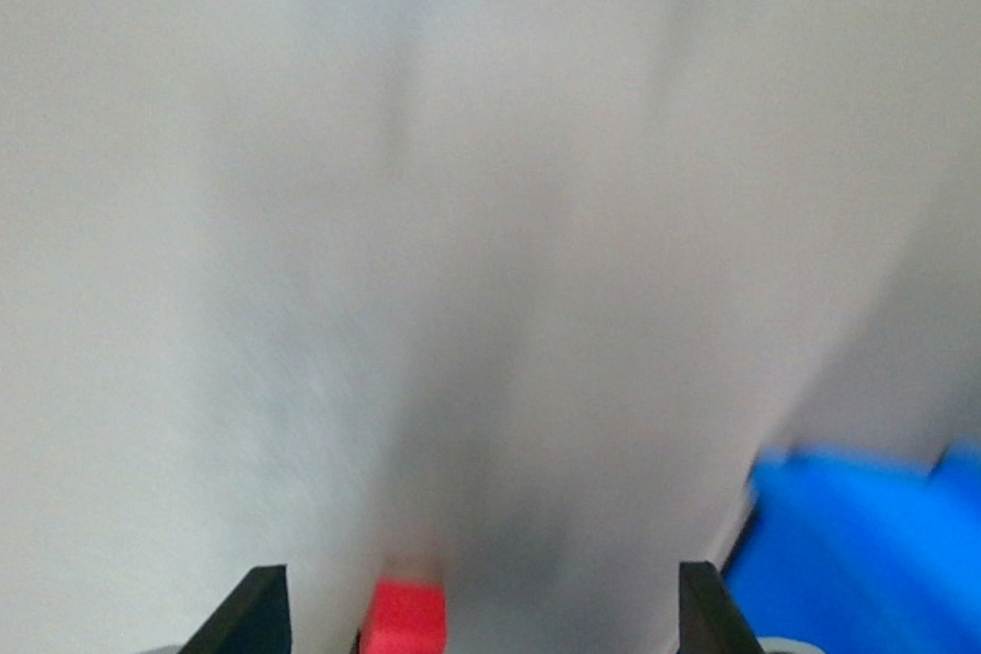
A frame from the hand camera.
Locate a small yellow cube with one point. No small yellow cube in view, so I can't say.
